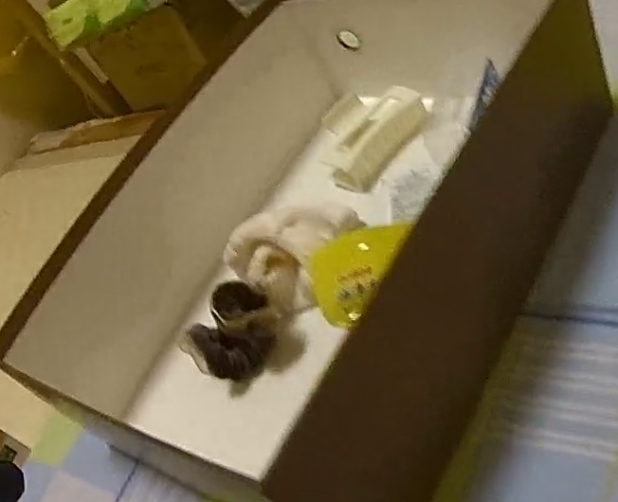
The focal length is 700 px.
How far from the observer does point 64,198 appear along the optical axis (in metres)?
1.451

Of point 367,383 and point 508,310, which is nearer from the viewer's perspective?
point 367,383

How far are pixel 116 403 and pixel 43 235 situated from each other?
1.025 metres

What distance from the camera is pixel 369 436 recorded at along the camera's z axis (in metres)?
0.277

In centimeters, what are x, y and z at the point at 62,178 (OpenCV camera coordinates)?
(-55.3, -17.5, 152.5)

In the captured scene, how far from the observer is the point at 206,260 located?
52.0 cm

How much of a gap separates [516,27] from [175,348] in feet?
1.035

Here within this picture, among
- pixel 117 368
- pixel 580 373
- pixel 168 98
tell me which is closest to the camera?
pixel 580 373

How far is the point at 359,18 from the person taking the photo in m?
0.508

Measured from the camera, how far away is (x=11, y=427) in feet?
3.369

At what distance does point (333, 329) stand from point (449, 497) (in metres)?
0.140

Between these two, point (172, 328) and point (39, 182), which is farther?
point (39, 182)

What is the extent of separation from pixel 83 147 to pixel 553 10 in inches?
53.99

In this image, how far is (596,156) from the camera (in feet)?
1.393

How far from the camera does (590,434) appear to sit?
30.9cm

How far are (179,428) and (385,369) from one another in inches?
8.17

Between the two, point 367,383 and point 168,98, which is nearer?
point 367,383

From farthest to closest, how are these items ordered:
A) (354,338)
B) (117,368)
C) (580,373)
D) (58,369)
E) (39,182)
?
1. (39,182)
2. (117,368)
3. (58,369)
4. (580,373)
5. (354,338)

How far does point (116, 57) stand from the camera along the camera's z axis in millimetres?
1365

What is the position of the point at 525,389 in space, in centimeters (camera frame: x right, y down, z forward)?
(10.9, 6.9, 34.2)

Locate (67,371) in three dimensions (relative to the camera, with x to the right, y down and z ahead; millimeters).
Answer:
(-157, 72, 436)

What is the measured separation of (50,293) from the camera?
0.425m

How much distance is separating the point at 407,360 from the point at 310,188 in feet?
0.873
